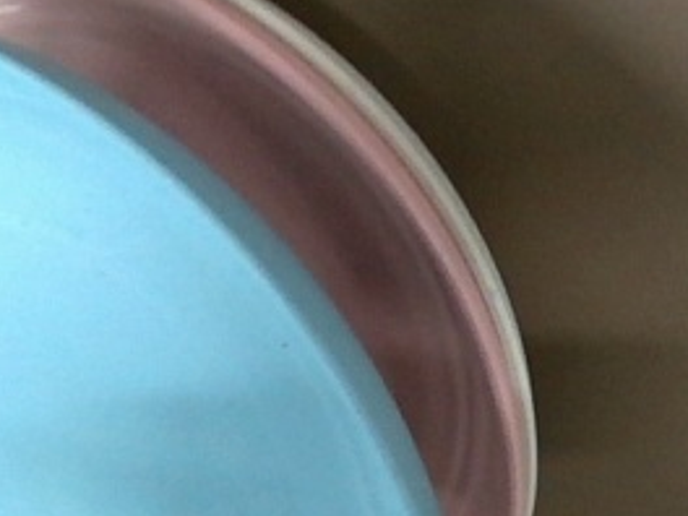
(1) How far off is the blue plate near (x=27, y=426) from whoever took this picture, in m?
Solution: 0.205 metres
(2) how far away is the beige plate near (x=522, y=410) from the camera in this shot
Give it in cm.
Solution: 18.1 centimetres
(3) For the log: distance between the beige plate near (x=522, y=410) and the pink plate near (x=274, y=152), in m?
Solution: 0.065 metres
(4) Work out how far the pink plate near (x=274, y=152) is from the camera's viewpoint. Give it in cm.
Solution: 18.9 centimetres
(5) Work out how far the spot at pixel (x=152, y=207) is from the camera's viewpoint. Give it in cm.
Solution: 16.7 centimetres
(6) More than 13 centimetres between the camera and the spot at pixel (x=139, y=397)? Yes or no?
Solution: Yes
